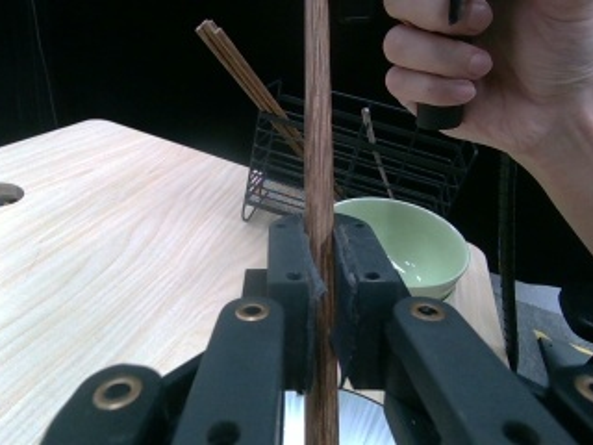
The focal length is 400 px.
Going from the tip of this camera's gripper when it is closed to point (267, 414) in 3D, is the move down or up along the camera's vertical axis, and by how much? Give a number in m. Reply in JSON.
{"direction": "down", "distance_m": 0.017}

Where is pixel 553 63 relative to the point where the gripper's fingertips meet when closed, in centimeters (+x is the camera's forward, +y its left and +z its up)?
(7.6, -11.4, 8.1)

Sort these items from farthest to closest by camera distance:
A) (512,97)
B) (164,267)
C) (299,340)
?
(164,267), (512,97), (299,340)

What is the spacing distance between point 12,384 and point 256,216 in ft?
0.954

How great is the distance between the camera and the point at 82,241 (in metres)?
0.362

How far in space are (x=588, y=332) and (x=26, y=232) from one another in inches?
21.07

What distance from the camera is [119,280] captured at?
334 mm

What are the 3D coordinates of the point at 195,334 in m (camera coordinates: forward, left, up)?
(0.305, 0.078, -0.086)

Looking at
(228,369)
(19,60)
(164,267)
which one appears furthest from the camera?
(19,60)

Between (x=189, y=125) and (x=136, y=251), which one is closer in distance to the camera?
(x=136, y=251)

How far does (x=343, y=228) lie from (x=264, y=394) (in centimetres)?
5.5

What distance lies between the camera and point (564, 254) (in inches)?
56.70

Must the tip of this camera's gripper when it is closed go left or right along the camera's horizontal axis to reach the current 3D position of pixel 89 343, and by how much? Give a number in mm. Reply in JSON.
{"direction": "left", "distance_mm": 150}

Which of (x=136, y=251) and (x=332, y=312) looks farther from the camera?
(x=136, y=251)

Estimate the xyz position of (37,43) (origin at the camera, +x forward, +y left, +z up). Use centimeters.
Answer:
(124.6, 83.4, 57.6)

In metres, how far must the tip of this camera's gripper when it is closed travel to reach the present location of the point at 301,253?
0.027

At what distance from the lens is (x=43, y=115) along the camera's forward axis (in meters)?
1.384

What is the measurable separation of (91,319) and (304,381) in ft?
0.879

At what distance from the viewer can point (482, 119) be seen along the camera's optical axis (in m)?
0.219

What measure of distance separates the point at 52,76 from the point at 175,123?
1.614 feet

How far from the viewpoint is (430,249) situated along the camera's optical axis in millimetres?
359

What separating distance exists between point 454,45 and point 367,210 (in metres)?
0.201

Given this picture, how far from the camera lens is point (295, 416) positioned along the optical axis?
237 mm

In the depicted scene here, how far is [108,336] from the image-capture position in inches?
11.19

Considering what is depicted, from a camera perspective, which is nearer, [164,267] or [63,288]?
[63,288]

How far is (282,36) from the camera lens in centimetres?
102.5

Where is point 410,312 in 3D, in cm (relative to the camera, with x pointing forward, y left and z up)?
(7.2, -2.0, -1.6)
